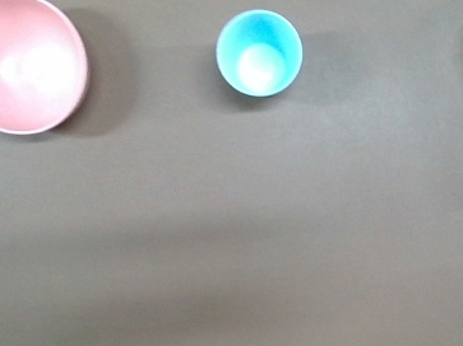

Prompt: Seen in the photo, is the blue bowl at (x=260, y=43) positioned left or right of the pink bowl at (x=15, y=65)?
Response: right

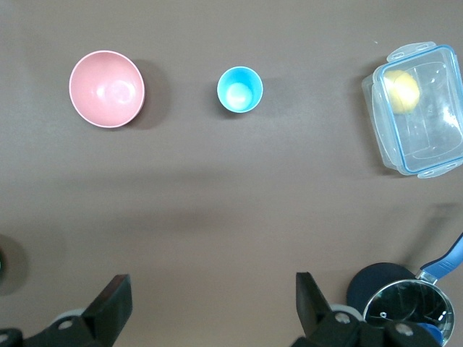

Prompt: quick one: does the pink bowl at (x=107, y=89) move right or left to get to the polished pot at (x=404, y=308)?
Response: right

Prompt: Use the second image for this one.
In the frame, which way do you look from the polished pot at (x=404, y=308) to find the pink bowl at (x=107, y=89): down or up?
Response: up

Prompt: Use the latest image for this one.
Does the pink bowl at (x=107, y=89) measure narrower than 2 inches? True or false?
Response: false

